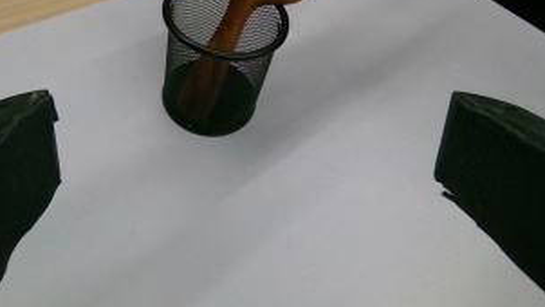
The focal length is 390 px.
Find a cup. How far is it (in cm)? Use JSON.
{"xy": [212, 78], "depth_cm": 27.5}
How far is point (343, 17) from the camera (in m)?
0.453
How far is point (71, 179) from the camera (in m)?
0.286
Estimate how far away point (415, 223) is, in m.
0.308
